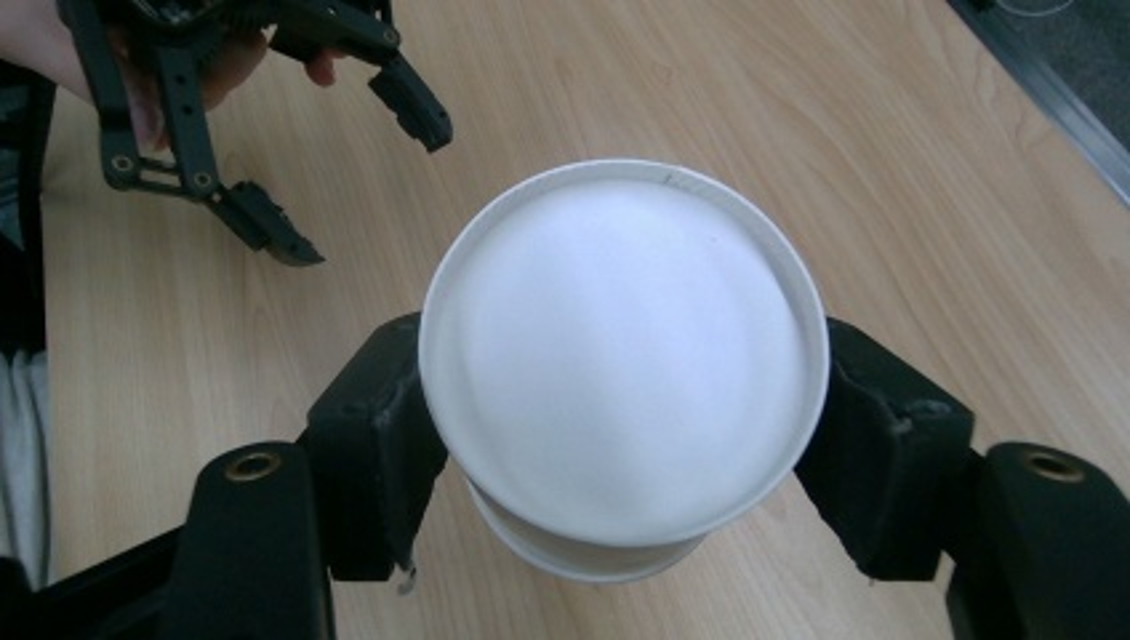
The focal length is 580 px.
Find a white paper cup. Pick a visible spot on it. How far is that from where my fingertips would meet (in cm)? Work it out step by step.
Where the fingertips would meet: pixel (609, 353), depth: about 11.2 cm
White paper cup: pixel (624, 332), depth: about 7.9 cm
Forward = object depth - fingertip depth = 7.9 - 11.2 = -3.3 cm
Right of the fingertips: about -0.1 cm
Down from the fingertips: about -0.5 cm
Total distance = sqrt(forward^2 + right^2 + down^2) = sqrt((-3.3)^2 + (-0.1)^2 + (-0.5)^2) = 3.3 cm
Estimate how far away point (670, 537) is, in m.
0.07
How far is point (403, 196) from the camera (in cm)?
35.4
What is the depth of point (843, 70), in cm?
36.5
